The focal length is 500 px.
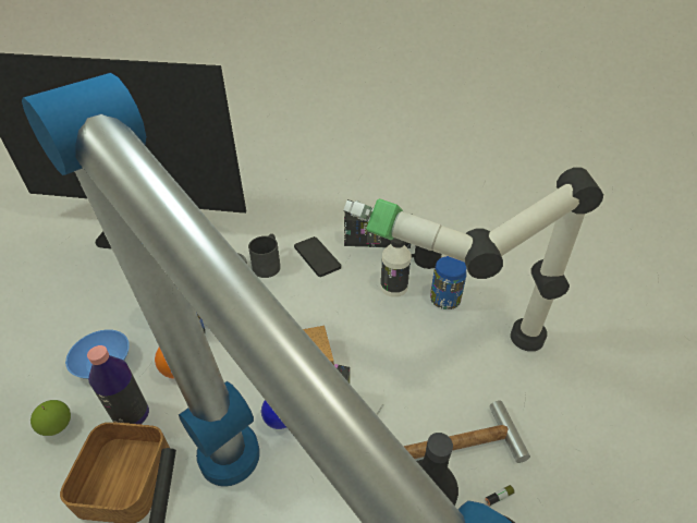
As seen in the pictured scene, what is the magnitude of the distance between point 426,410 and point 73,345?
730 millimetres

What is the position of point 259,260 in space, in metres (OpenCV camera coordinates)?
(-0.212, -0.001, 1.184)

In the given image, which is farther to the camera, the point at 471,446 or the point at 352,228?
the point at 352,228

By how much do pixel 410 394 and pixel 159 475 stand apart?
471mm

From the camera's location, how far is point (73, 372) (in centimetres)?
98.5

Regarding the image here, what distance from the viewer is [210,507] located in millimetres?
820

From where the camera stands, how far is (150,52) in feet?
7.736

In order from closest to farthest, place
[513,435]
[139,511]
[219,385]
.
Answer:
[219,385] → [139,511] → [513,435]

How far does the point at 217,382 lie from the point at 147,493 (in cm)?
24.5

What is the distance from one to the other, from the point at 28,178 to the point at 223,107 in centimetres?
61.5

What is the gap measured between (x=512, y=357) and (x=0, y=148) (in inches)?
69.53

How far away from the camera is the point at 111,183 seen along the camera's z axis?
1.527ft

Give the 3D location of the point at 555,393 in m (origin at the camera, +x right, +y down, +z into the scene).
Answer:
(0.409, 0.261, 0.977)

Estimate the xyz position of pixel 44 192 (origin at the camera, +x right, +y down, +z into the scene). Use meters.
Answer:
(-0.806, -0.183, 1.312)

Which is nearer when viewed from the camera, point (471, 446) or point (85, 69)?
point (471, 446)

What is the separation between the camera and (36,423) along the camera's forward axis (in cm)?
87.8

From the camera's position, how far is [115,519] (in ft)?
2.593

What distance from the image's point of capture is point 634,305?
115.0 cm

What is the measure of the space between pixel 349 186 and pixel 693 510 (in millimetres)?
1103

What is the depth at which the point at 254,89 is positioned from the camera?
6.701ft

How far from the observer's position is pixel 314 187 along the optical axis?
4.958ft

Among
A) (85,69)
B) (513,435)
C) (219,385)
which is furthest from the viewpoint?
(85,69)

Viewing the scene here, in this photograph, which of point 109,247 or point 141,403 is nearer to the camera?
point 141,403
